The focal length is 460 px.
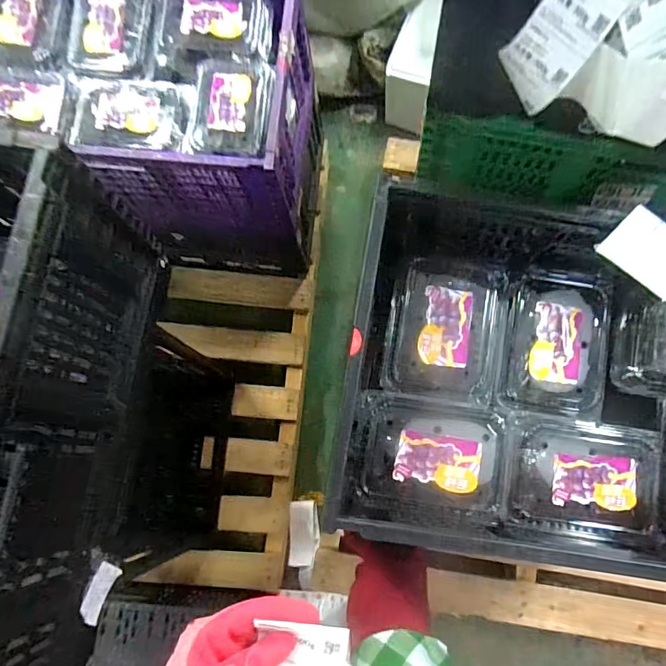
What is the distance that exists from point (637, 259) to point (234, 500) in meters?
0.965

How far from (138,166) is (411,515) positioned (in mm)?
738

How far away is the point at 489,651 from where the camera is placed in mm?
1054

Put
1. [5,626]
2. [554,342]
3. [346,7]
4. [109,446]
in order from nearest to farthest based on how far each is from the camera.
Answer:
[5,626] < [109,446] < [554,342] < [346,7]

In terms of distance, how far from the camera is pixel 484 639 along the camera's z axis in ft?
3.477

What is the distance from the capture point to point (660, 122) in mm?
415

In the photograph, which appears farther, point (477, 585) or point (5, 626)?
point (477, 585)

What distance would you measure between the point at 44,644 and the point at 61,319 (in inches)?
12.10

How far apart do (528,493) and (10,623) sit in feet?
1.809

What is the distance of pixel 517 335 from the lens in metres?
0.614

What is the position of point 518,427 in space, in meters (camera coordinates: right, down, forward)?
(0.248, 0.128, 0.567)

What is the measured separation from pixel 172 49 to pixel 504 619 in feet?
4.414

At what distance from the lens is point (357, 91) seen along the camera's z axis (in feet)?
4.675

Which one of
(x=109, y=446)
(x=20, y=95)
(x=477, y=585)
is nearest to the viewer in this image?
(x=109, y=446)

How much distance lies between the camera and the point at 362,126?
1427 millimetres

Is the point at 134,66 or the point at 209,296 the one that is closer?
the point at 134,66

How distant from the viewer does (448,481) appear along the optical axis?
1.772ft

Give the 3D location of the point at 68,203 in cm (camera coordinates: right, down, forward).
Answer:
(-21.2, -10.0, 42.0)

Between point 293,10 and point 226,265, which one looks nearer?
point 293,10

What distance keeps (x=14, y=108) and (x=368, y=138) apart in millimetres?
885

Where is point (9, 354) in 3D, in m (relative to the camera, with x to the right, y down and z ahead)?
(-0.235, 0.021, 0.366)

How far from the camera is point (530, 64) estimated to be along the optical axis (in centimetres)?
39.7

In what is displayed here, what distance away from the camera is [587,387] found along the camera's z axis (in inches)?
22.47
